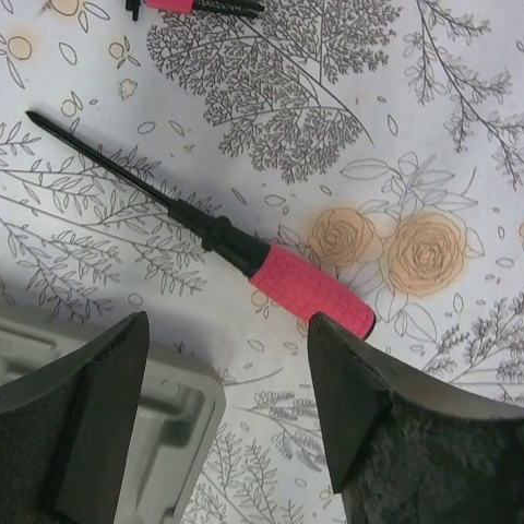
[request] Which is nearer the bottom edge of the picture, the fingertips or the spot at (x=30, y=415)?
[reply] the spot at (x=30, y=415)
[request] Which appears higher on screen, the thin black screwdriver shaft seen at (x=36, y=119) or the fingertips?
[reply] the thin black screwdriver shaft seen at (x=36, y=119)
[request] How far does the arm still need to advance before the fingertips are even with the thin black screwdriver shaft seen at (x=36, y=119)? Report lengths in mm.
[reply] around 65 millimetres
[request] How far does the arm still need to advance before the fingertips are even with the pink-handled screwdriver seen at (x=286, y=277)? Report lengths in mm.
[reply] around 25 millimetres
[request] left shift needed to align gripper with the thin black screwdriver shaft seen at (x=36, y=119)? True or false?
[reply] true
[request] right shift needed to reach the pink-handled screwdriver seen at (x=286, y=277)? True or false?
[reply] true
